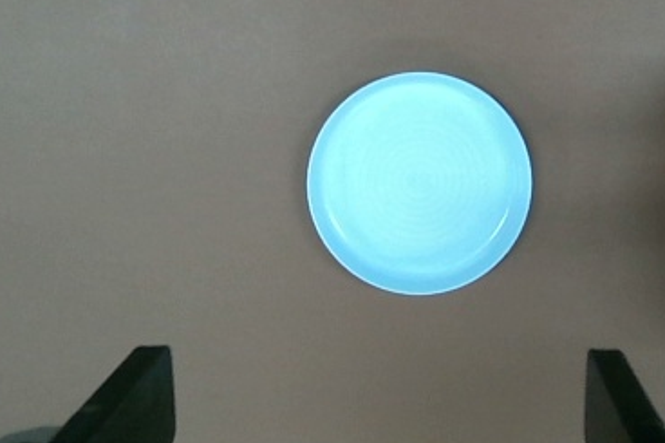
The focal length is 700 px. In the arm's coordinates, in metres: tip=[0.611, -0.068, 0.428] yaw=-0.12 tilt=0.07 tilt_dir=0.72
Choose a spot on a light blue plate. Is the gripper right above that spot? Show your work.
Light blue plate: pixel (420, 179)
Going straight down, the gripper lands at: (390, 178)
Offset right in the image ~ 0.025 m
Offset up in the image ~ -0.002 m
Image right, in the arm's axes = (cos(yaw), sin(yaw)) = (cos(-0.12), sin(-0.12)) = (0.993, -0.120)
Image up, in the arm's axes = (-sin(yaw), cos(yaw)) = (0.120, 0.993)
Move = offset right * image right + offset up * image up = 0.025 * (0.993, -0.120) + (-0.002) * (0.120, 0.993) = (0.025, -0.005) m
Goal = tip + move = (0.611, -0.068) + (0.025, -0.005) = (0.636, -0.073) m
Distance to move = sqrt(0.025**2 + (-0.005)**2) = 0.025 m
Lined up (within 0.02 m)? 0.025 >= 0.02, so no
